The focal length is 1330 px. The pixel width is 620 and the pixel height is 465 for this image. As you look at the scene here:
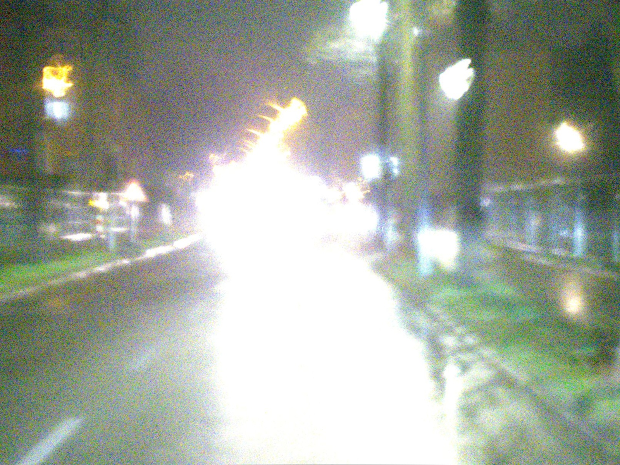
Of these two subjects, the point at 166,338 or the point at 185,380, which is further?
the point at 166,338

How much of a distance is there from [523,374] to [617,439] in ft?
10.3

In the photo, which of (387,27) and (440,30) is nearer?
(440,30)

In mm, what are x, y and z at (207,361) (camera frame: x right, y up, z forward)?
(-1012, -1270, 13138)

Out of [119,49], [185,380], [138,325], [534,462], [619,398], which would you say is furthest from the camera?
[119,49]

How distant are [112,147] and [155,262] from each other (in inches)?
162

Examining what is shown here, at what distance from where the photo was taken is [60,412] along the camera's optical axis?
996 cm

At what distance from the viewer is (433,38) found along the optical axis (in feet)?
91.7

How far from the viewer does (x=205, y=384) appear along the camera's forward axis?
1154cm

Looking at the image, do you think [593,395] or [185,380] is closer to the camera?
[593,395]

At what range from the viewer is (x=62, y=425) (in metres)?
9.32

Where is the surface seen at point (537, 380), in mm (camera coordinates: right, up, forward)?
(1958, -1267, 11428)

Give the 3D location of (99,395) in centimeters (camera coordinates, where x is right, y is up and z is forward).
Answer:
(-173, -133, 1091)

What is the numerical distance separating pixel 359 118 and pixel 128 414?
1633 inches

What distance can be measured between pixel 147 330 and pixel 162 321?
1.47 m

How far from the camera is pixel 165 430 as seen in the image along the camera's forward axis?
883 centimetres

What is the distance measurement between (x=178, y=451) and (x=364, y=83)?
43.2 metres

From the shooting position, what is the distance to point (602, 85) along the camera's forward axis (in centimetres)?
961

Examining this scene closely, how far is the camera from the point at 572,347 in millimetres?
13671

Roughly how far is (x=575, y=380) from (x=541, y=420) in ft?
3.19

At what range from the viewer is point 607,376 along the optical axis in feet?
33.5

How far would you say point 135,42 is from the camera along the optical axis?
34.9 meters

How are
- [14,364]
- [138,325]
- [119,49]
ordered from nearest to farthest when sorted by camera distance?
[14,364], [138,325], [119,49]
